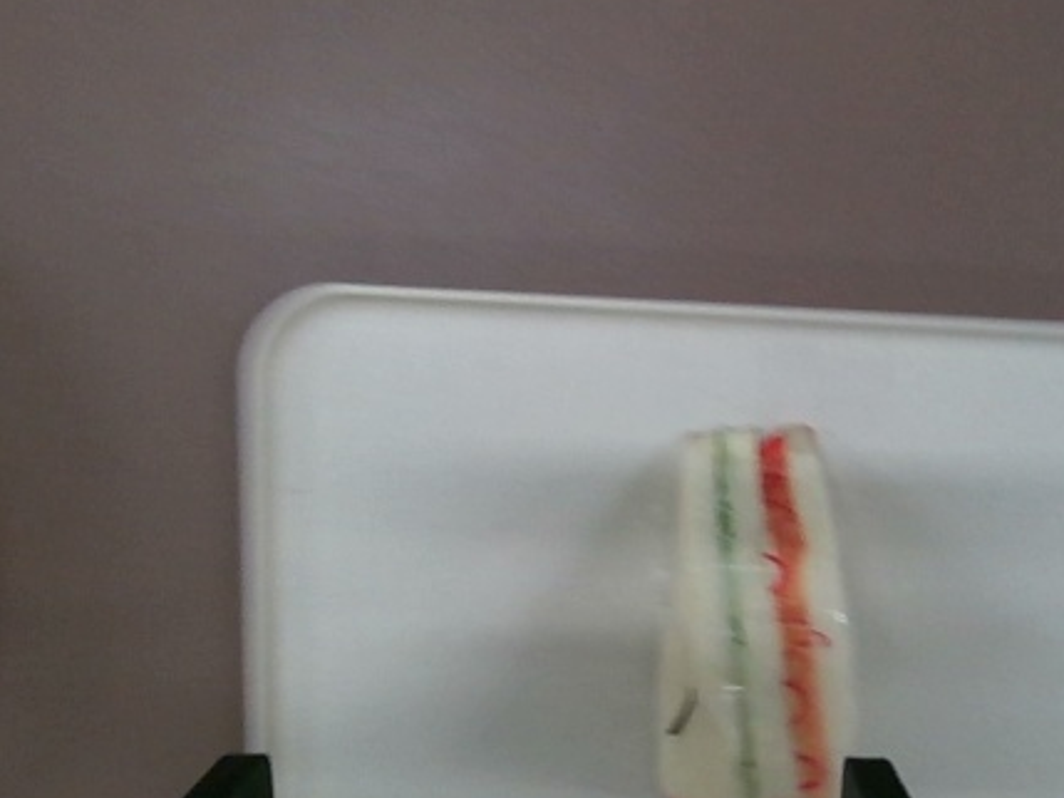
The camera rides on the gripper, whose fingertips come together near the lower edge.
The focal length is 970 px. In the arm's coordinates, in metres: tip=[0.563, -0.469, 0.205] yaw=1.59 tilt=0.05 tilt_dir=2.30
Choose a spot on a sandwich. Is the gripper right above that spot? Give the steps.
Sandwich: pixel (747, 643)
Spot straight below the gripper: (582, 529)
Gap right in the picture ≈ 0.052 m
Gap up in the picture ≈ -0.022 m
Picture right, in the arm's axes = (cos(yaw), sin(yaw)) = (cos(1.59), sin(1.59)) = (-0.019, 1.000)
Picture up, in the arm's axes = (-sin(yaw), cos(yaw)) = (-1.000, -0.019)
Move = gap right × picture right + gap up × picture up = 0.052 × (-0.019, 1.000) + (-0.022) × (-1.000, -0.019) = (0.021, 0.052) m
Goal = tip + move = (0.563, -0.469) + (0.021, 0.052) = (0.584, -0.417) m
Distance to move = √(0.021² + 0.052²) = 0.056 m
Lined up (within 0.02 m)? 0.056 ≥ 0.02, so no
